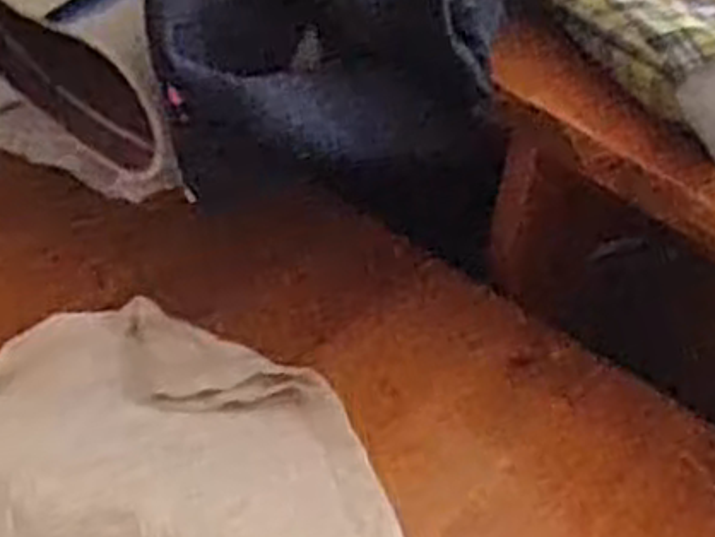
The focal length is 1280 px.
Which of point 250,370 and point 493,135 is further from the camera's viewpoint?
point 493,135

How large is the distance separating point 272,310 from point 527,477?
16.4cm

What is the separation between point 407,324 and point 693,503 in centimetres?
17.6

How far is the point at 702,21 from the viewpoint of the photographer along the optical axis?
25.57 inches

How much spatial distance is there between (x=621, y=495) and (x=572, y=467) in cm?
2.8

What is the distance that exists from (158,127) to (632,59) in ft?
0.791

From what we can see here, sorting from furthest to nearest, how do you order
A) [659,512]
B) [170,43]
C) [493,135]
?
[493,135] > [659,512] > [170,43]

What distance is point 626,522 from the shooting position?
639mm

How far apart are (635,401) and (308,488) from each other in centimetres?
19.1

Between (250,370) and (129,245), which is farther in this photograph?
(129,245)

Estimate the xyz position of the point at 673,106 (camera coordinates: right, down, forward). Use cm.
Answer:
(15.7, -8.0, 62.9)

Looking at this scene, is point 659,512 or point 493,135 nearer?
point 659,512

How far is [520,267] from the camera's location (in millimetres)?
741

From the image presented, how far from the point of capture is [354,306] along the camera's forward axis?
0.720 metres

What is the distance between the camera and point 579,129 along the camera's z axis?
25.63 inches

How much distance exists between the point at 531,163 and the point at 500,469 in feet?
0.561

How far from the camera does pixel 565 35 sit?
0.689m

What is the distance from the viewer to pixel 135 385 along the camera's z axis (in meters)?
0.636

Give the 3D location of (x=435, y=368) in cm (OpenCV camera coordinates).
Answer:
(4.2, 5.3, 69.4)

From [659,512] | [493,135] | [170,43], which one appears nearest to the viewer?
[170,43]

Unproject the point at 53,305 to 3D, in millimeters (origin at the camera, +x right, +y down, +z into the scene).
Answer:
(-161, 19, 692)

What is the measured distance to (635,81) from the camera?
643 millimetres

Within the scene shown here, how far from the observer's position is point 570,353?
0.708m
